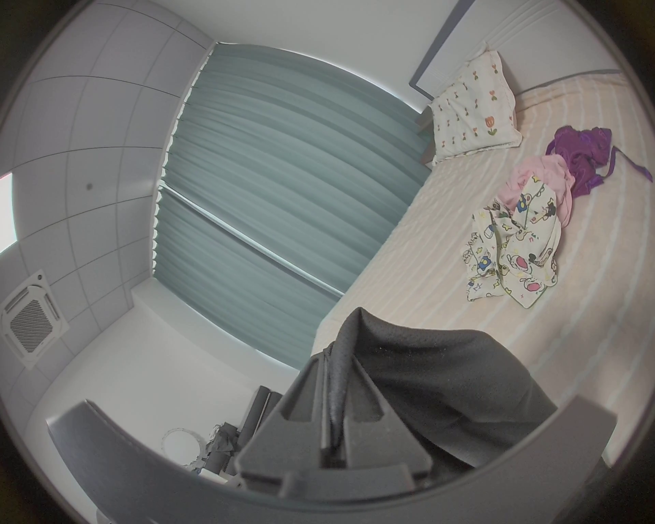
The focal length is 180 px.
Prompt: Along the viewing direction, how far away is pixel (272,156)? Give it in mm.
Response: Depth: 1374 millimeters.

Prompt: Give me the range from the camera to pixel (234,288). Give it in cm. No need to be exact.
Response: Depth: 198 centimeters.

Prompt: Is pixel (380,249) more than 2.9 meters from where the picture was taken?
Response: No.

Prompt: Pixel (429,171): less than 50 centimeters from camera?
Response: No.

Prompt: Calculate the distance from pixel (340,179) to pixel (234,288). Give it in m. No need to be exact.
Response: Approximately 1.70 meters.

